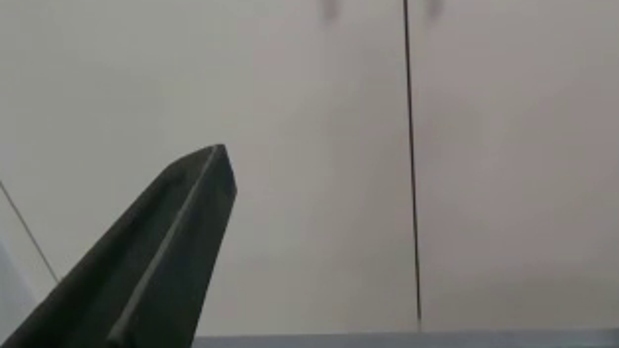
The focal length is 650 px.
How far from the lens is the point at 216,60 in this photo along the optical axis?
22.37 inches

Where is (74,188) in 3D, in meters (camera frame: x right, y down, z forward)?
(-0.226, 0.015, 0.679)

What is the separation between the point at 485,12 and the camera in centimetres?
50.8

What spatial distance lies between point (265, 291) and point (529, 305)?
1.019ft

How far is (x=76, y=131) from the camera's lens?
0.632 m

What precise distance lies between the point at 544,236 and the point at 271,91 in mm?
324

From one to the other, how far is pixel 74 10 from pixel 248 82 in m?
0.143

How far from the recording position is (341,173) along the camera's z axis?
0.634 metres

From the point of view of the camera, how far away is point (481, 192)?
63.2cm

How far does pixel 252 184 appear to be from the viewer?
2.140 feet

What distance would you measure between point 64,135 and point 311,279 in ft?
0.956

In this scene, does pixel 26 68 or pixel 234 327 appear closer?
pixel 26 68

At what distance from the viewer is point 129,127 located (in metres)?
0.623

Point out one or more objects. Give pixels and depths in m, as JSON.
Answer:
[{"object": "cabinet doors", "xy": [586, 66], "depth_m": 0.524}]

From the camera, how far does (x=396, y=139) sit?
0.600m

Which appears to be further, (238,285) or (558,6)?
(238,285)

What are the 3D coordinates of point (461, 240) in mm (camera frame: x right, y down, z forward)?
(163, 71, 678)
